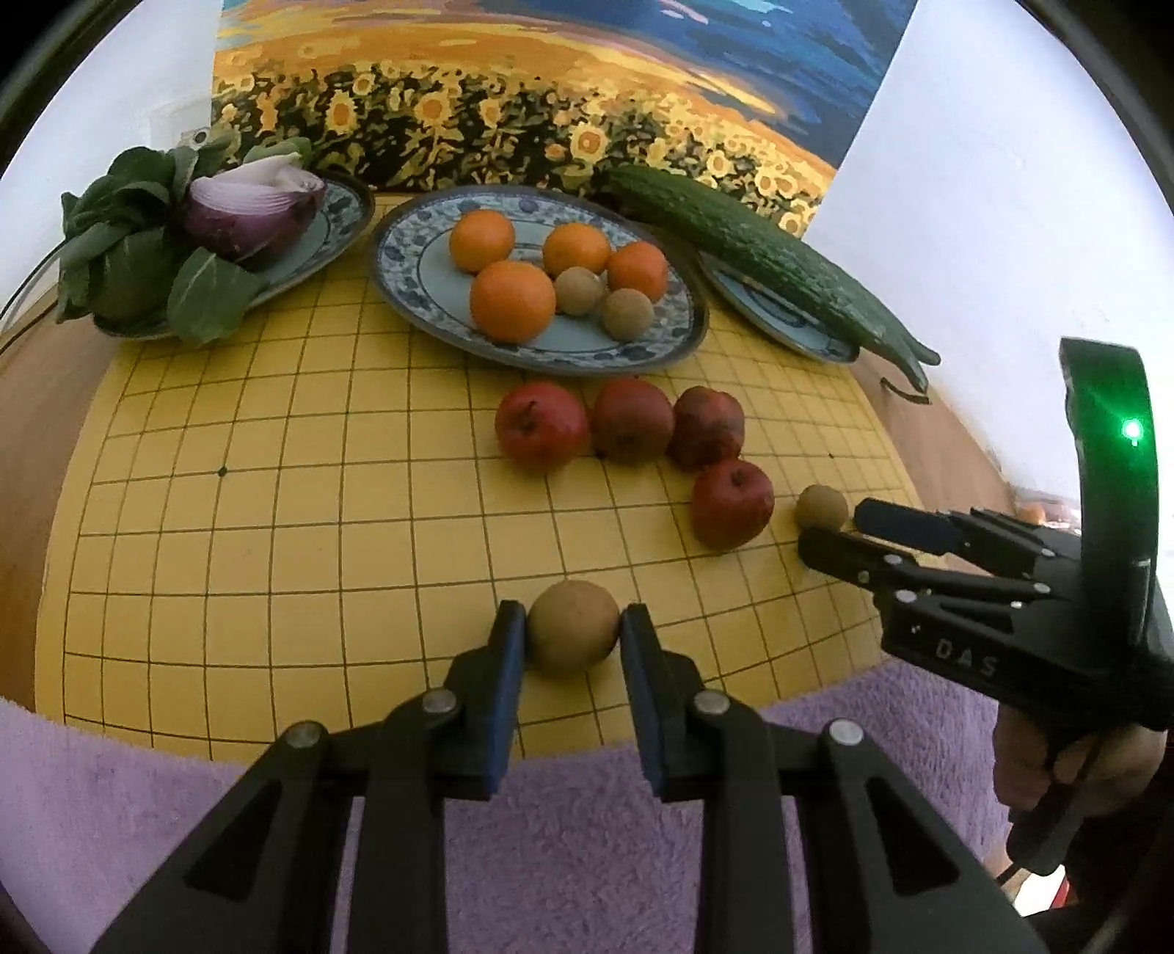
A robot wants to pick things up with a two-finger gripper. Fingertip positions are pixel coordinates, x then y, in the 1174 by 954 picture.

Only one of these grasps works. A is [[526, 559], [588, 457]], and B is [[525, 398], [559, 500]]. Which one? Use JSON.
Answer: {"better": "B", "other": "finger_hits_object"}

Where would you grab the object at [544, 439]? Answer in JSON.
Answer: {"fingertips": [[462, 421], [604, 473]]}

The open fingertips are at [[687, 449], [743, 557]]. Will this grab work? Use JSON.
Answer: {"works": false, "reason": "blocked"}

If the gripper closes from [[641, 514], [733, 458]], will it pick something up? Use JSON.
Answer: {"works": false, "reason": "blocked"}

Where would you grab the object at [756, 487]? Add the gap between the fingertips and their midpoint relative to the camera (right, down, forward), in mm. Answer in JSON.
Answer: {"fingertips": [[646, 451], [779, 582]], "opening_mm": 73, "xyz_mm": [56, 6, 164]}

